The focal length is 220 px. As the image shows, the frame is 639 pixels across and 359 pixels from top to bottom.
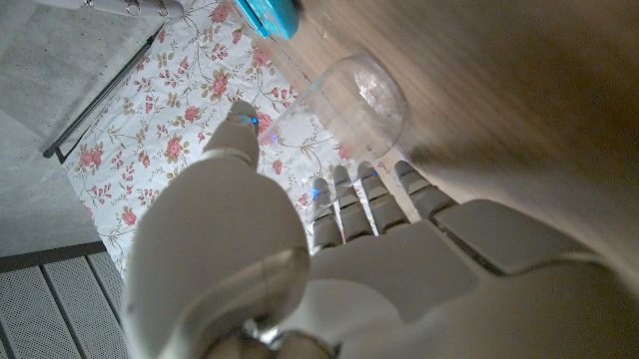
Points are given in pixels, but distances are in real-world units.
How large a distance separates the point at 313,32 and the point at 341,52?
3.9 centimetres

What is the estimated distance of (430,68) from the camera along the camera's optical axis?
8.8 cm

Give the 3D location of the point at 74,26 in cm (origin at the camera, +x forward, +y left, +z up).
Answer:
(67.1, 72.6, 44.2)

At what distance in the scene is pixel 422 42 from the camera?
0.268 feet

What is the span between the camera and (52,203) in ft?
3.49

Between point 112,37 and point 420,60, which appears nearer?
point 420,60

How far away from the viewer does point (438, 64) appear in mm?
83

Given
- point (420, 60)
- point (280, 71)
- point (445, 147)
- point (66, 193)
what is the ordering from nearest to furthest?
point (420, 60), point (445, 147), point (280, 71), point (66, 193)

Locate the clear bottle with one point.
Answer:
(349, 100)

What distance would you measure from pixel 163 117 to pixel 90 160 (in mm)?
346

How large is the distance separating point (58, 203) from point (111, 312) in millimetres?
622

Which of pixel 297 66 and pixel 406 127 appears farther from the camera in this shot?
pixel 297 66

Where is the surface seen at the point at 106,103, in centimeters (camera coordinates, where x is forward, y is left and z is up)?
(80.4, 75.5, 27.4)

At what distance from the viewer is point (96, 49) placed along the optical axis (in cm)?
74.6

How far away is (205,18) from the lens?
2.359ft

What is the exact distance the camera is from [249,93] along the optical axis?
675 mm

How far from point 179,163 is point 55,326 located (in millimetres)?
1121

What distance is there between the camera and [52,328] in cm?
106.1
